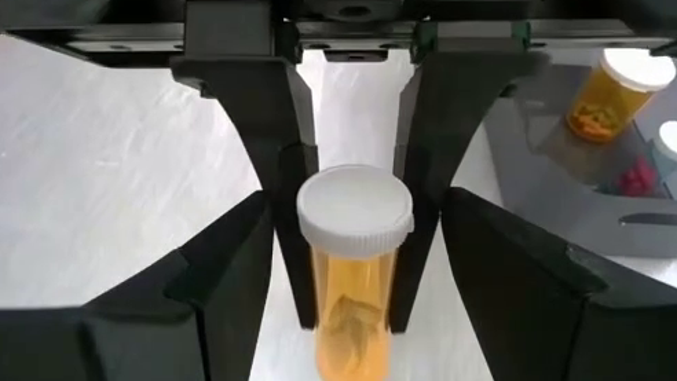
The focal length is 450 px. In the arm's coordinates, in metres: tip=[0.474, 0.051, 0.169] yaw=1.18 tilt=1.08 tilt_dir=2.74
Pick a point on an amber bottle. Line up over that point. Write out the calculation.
Amber bottle: pixel (354, 270)
Going straight down, the gripper lands at: (368, 213)
Offset right in the picture ≈ -0.004 m
Offset up in the picture ≈ -0.014 m
Picture right, in the arm's axes = (cos(yaw), sin(yaw)) = (cos(1.18), sin(1.18)) = (0.381, 0.925)
Picture up, in the arm's axes = (-sin(yaw), cos(yaw)) = (-0.925, 0.381)
Move = offset right · picture right + offset up · picture up = -0.004 · (0.381, 0.925) + (-0.014) · (-0.925, 0.381) = (0.011, -0.009) m
Target = tip + move = (0.474, 0.051) + (0.011, -0.009) = (0.485, 0.042) m
Length of the move = √(0.011² + (-0.009)²) = 0.014 m
Lined up before the move (within 0.02 m)? 0.014 < 0.02, so yes
